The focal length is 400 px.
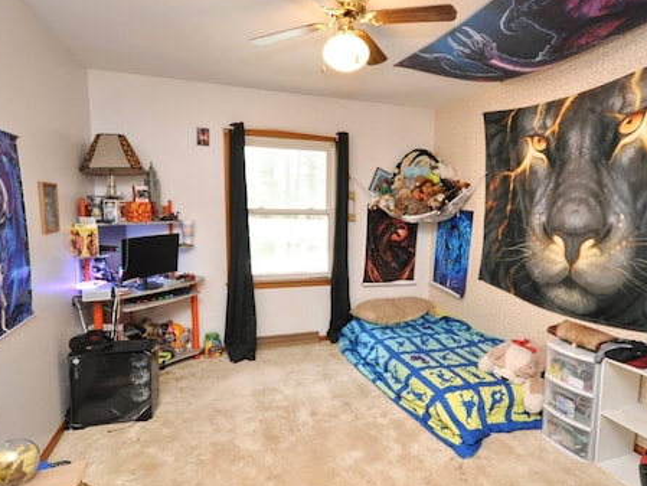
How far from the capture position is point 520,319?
3057 mm

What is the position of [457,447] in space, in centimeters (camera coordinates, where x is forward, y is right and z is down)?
(225, 79, 121)

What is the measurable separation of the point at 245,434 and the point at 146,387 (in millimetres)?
774

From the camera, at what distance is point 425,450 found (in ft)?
7.49

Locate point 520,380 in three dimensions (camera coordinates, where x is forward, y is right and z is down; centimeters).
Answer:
(254, 134, 93)

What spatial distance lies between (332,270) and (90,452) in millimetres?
2443

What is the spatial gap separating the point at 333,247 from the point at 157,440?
7.59 feet

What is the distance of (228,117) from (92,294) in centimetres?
190

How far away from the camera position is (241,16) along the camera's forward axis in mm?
2397

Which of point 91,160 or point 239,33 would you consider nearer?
point 239,33

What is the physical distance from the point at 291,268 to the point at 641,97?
3.18 metres

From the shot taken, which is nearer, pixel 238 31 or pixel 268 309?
pixel 238 31

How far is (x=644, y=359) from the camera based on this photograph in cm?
188

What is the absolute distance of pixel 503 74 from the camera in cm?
289

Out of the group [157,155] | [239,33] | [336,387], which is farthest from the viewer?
[157,155]

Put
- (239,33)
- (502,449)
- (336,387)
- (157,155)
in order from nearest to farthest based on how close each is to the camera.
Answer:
(502,449), (239,33), (336,387), (157,155)

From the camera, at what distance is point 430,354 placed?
10.2 ft

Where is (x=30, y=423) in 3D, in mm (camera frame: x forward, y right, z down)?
(2256, -1504, 943)

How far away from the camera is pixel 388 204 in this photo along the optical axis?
3.95 metres

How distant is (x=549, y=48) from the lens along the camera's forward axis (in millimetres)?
2282

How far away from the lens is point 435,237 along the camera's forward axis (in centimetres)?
437

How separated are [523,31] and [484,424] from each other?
7.65 ft

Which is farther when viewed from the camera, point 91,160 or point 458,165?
point 458,165
